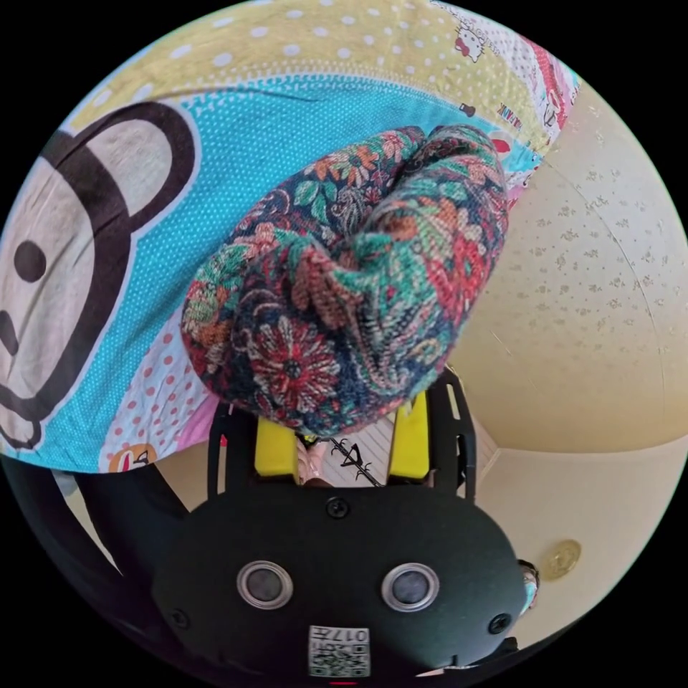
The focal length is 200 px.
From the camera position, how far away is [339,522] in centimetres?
4.2

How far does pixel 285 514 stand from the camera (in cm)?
4.3

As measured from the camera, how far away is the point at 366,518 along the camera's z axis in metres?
0.043

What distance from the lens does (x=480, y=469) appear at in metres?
2.021

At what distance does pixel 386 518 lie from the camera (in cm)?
4.3

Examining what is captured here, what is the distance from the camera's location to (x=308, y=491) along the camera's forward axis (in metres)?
0.049

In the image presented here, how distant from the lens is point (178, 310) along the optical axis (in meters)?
0.096

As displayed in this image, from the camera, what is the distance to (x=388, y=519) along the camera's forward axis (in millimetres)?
43
